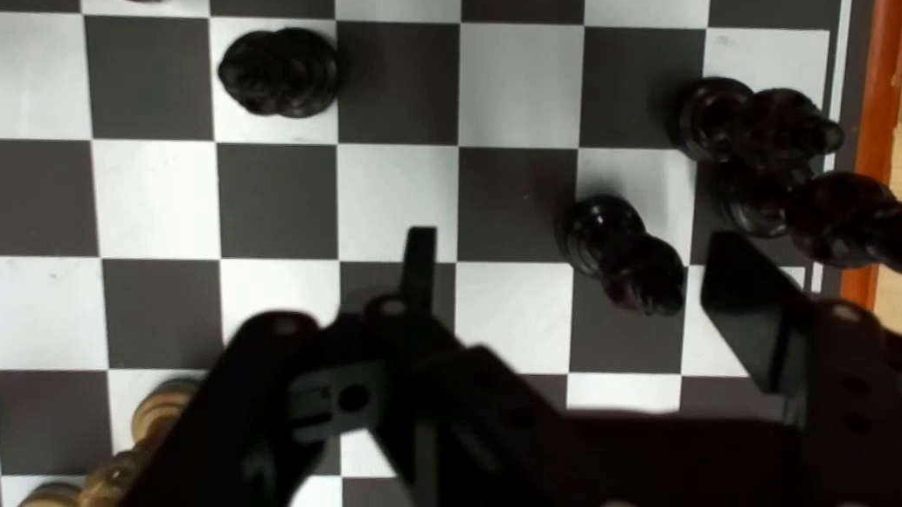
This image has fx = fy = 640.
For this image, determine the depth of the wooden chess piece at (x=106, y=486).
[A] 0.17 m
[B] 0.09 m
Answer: A
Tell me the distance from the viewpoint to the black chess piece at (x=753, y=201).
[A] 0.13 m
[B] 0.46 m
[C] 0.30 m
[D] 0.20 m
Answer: D
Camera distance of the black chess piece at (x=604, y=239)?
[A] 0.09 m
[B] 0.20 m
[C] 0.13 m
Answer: B
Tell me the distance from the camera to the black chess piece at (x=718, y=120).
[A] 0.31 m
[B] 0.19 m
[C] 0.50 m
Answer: B
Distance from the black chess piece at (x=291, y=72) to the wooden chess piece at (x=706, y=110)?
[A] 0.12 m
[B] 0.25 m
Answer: A
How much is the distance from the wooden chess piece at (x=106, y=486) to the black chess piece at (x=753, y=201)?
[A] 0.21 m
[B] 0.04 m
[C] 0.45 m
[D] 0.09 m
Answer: A
